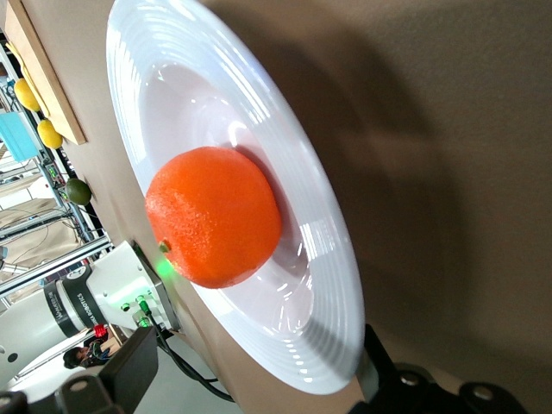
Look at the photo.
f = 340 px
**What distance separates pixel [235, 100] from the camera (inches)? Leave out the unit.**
4.5

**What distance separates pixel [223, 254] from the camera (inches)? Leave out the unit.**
6.1

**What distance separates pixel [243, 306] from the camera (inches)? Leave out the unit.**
9.6

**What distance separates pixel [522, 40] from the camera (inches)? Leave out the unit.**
2.9

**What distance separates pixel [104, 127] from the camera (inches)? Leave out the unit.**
18.4

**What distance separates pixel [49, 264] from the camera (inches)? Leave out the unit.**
48.1

